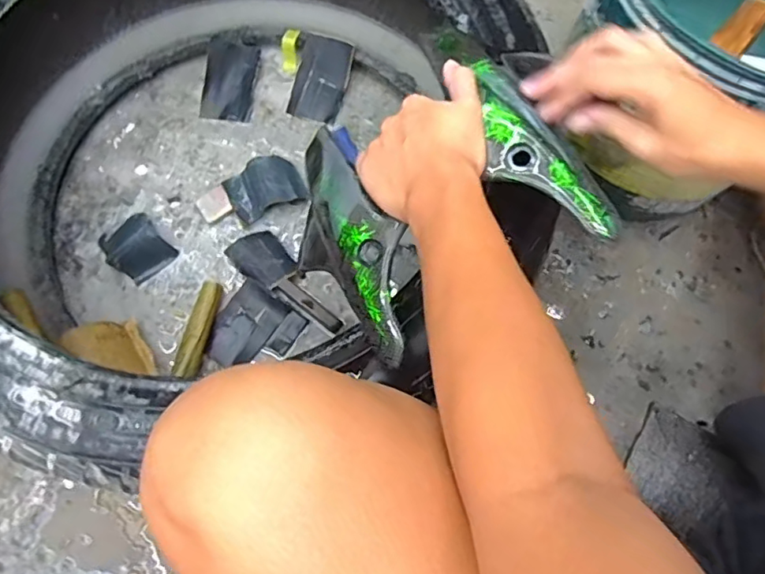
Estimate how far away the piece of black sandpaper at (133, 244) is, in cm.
71.2
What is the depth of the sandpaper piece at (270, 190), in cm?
74.7
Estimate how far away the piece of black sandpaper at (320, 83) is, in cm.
79.5
